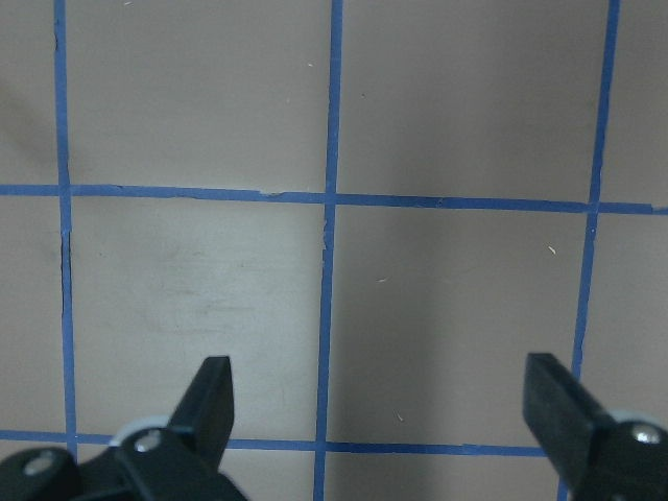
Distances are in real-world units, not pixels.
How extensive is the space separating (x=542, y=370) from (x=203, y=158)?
1.251ft

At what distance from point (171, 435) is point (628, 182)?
475 mm

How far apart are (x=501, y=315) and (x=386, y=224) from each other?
13.7cm

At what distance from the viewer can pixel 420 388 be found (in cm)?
45.4

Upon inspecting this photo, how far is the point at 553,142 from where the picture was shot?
44.5cm

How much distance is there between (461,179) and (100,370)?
0.382 metres

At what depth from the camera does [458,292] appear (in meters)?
0.450

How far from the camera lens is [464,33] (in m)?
0.439

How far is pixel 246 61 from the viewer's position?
1.434ft

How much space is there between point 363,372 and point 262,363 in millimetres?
95

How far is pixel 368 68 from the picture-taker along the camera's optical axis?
0.439 m

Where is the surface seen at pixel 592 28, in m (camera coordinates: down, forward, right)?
(-0.203, 0.441, 0.233)

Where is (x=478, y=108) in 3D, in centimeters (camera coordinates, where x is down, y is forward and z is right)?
(-13.0, 44.3, 12.8)

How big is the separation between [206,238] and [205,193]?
4.1 centimetres

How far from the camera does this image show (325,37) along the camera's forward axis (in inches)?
17.19

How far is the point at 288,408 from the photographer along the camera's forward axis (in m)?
0.455

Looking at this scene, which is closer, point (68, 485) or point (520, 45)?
point (68, 485)

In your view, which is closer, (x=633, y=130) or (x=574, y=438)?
(x=574, y=438)

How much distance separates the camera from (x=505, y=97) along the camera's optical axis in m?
0.443

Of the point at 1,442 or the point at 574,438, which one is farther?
the point at 1,442

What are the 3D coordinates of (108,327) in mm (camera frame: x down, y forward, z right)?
(73, 452, -216)
